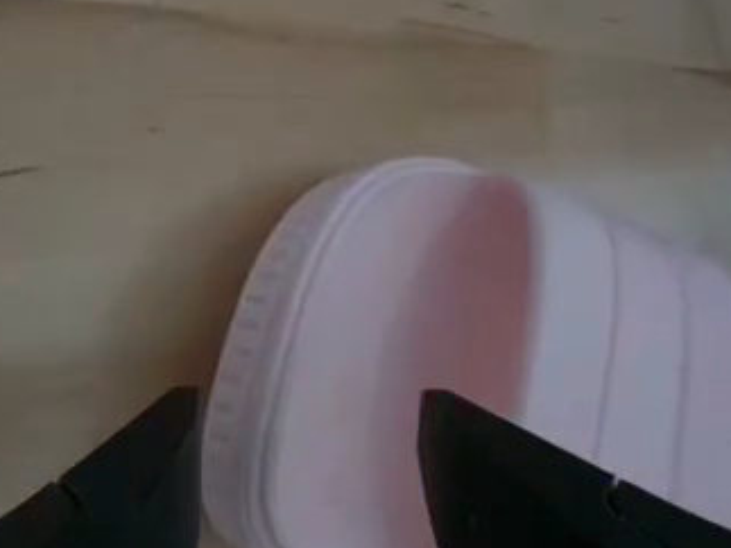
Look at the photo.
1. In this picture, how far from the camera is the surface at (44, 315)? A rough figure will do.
130 millimetres.
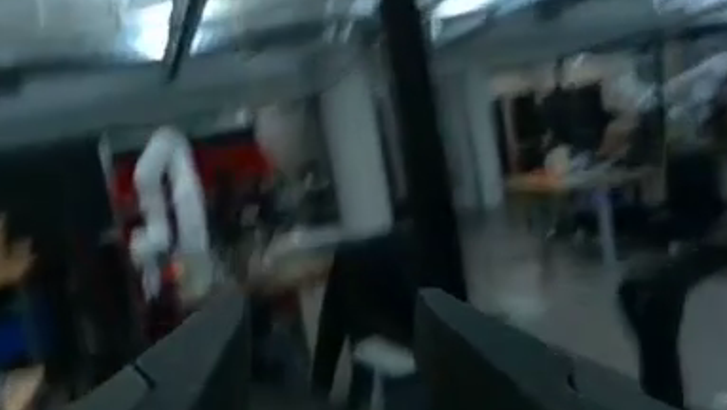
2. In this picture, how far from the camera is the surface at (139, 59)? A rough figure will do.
4578 millimetres.
